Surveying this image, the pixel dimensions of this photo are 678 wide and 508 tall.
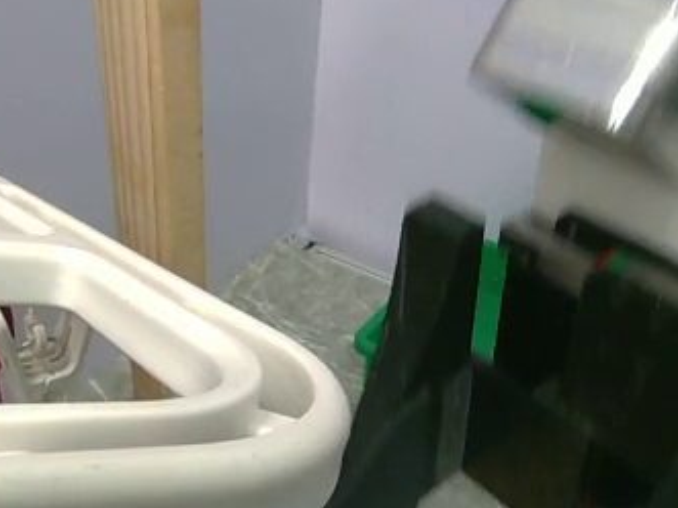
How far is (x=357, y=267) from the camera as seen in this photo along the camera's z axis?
0.969m

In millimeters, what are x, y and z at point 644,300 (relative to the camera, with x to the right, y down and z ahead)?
(67, 11, 188)

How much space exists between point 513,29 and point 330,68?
781 mm

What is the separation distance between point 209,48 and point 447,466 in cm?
60.3

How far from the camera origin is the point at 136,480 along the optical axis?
0.080m

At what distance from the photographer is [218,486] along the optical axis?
3.33 inches

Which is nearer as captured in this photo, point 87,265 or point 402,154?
point 87,265

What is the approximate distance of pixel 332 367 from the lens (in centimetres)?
81.3

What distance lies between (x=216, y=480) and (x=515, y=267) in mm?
154

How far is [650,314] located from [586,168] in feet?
0.129

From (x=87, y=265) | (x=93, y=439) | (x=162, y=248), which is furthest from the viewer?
(x=162, y=248)

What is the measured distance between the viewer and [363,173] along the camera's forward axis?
0.976m

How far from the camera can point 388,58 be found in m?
0.900

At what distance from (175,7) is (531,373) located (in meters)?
0.155

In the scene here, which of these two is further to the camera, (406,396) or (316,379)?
(406,396)

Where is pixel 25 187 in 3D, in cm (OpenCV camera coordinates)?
(-24.9, -5.4, 62.3)

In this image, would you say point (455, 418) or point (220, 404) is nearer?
point (220, 404)

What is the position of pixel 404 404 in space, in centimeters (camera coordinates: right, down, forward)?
(1.8, 4.2, 22.1)

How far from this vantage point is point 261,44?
0.843m

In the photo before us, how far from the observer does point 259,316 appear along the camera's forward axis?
87.2 cm

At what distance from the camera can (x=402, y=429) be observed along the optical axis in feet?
0.730

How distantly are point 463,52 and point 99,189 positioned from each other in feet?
1.296

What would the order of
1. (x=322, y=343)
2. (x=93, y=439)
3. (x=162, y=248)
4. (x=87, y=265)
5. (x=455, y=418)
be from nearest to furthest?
(x=93, y=439)
(x=87, y=265)
(x=455, y=418)
(x=162, y=248)
(x=322, y=343)
